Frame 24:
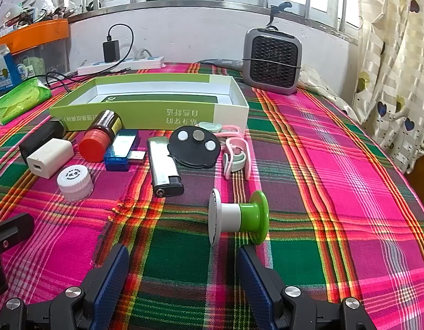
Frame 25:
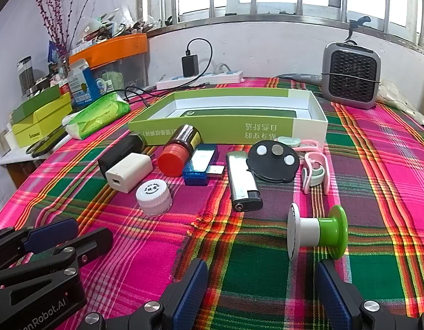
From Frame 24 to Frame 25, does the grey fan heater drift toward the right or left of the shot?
Right
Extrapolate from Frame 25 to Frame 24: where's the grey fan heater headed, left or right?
Left
